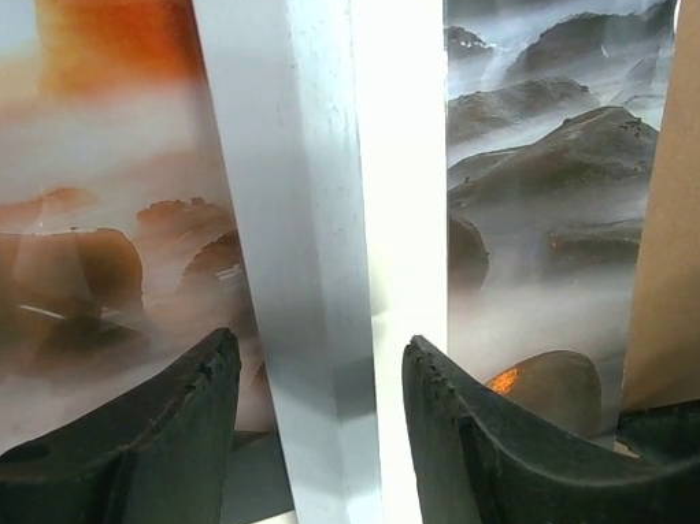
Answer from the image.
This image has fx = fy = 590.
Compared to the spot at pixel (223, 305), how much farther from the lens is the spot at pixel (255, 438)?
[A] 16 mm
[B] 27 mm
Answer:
[B]
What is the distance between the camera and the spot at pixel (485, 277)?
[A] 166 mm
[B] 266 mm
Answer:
[A]
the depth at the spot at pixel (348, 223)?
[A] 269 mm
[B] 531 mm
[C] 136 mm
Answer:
[C]
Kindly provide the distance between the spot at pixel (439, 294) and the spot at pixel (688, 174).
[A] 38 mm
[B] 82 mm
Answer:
[B]
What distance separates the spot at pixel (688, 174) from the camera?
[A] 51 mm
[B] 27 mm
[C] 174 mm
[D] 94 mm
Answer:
[C]
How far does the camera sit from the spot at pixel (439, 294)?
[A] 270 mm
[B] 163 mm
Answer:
[B]
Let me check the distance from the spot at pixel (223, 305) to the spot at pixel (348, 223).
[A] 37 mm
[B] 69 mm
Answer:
[A]
